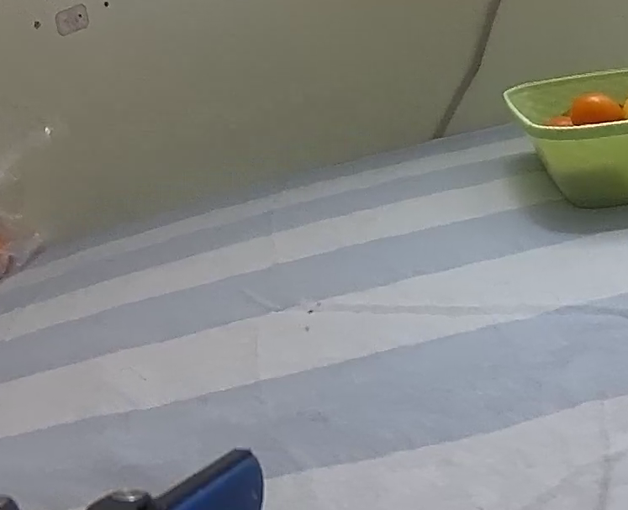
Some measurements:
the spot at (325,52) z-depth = 22 in.
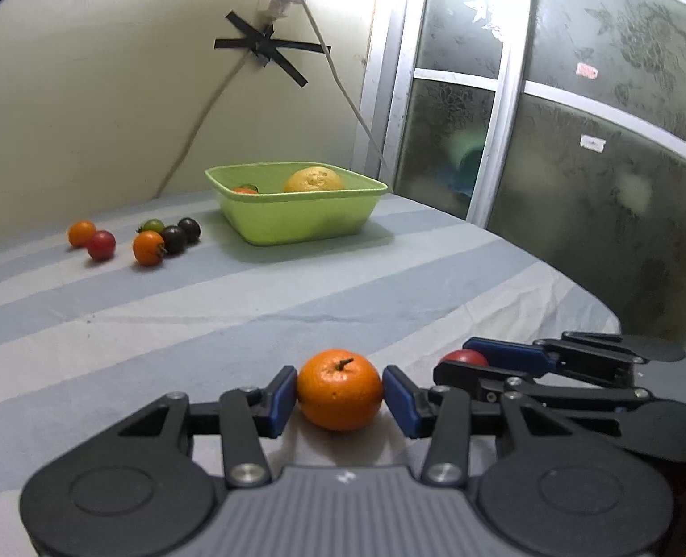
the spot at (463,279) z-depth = 12 in.
